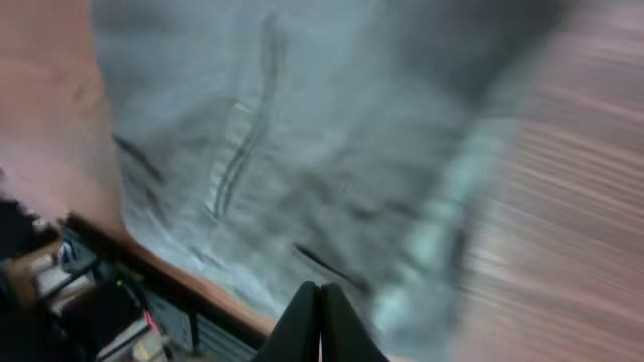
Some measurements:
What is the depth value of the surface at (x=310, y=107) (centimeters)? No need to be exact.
roughly 20 centimeters
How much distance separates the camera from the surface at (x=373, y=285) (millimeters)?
roughly 236 millimeters
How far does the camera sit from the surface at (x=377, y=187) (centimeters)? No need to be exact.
roughly 20 centimeters
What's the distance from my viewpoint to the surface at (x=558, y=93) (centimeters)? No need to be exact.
roughly 14 centimeters
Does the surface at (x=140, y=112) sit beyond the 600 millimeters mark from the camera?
no
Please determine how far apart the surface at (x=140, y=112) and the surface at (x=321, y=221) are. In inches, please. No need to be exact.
roughly 7 inches
